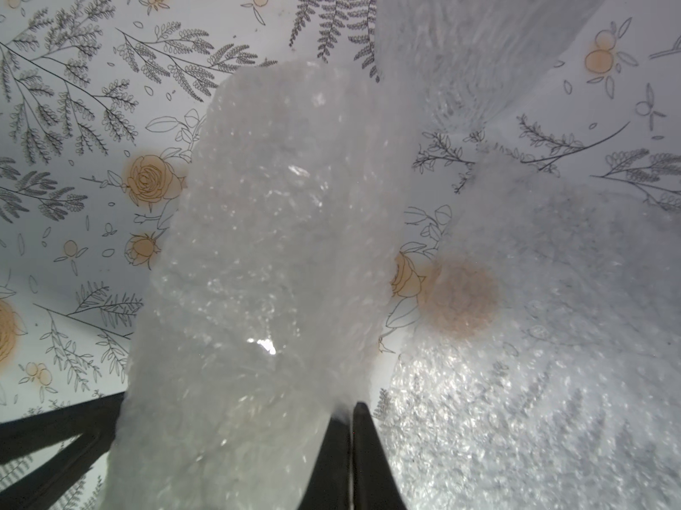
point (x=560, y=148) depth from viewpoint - 0.142m
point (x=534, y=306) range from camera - 0.143m
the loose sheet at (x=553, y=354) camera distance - 0.142m
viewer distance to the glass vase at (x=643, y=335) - not in view
